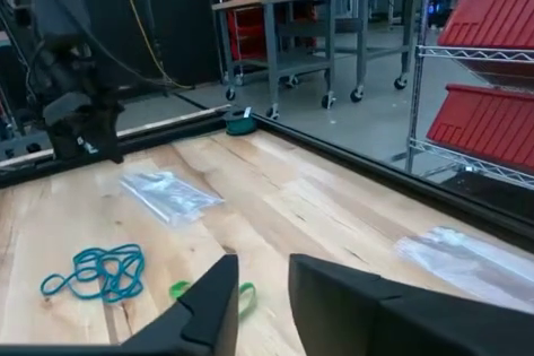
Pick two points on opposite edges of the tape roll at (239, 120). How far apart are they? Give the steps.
Physical size ≈ 5.5 cm
Edges: (226, 121), (254, 121)
Size in the image = 254 - 226 = 28 px
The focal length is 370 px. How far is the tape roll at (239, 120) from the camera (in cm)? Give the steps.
Distance from the camera = focal length · physical size / size in the image = 370 · 5.5 / 28 = 72.7 cm
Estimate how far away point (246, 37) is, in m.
3.988
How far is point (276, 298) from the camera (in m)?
0.312
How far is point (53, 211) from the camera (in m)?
0.530
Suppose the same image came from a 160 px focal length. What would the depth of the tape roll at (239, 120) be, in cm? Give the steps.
Distance from the camera = focal length · physical size / size in the image = 160 · 5.5 / 28 = 31.4 cm
